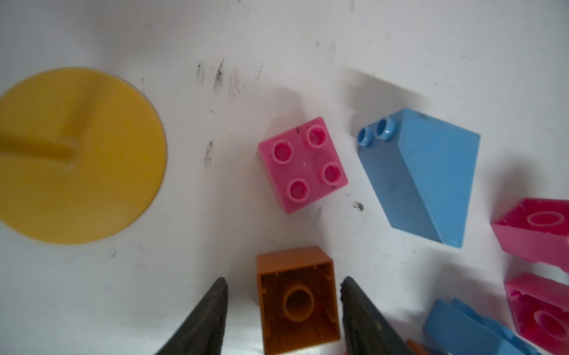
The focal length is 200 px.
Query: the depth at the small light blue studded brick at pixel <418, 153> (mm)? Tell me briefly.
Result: Looks like 85mm.
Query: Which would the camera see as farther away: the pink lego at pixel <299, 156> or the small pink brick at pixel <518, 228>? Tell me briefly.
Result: I'd go with the small pink brick.
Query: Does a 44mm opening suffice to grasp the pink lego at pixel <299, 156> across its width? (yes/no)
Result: Yes.
